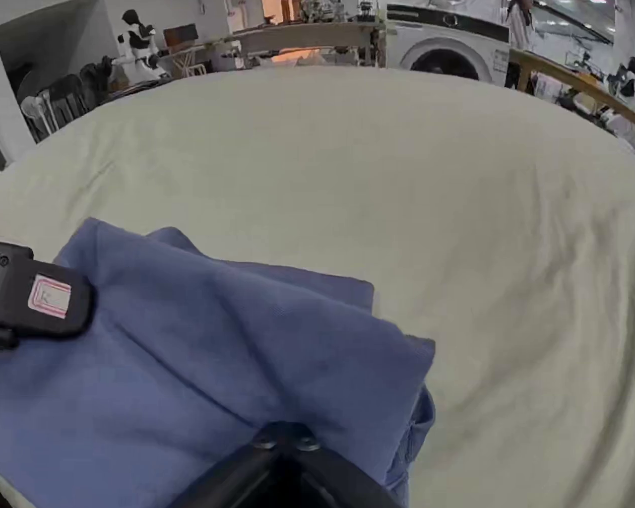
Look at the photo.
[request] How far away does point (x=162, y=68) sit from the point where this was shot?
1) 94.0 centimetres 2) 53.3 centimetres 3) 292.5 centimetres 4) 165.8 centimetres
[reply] 3
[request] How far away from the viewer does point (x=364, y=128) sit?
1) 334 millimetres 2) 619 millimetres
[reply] 1
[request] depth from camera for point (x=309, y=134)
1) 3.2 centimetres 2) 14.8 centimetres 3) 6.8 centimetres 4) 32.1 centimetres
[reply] 4
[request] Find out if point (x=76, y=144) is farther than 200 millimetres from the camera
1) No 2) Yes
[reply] 2
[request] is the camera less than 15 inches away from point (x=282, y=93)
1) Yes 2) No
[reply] 2
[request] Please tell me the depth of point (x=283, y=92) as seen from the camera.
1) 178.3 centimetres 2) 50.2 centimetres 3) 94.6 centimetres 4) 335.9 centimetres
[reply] 2
